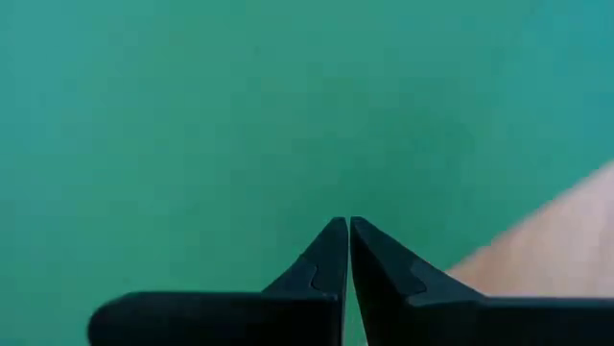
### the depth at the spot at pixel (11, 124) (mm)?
127mm

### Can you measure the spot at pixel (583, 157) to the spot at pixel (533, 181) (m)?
0.019m

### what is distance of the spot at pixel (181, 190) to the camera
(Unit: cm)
12.4cm

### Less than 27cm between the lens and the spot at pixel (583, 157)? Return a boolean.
true

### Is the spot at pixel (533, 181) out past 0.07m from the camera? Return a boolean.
true

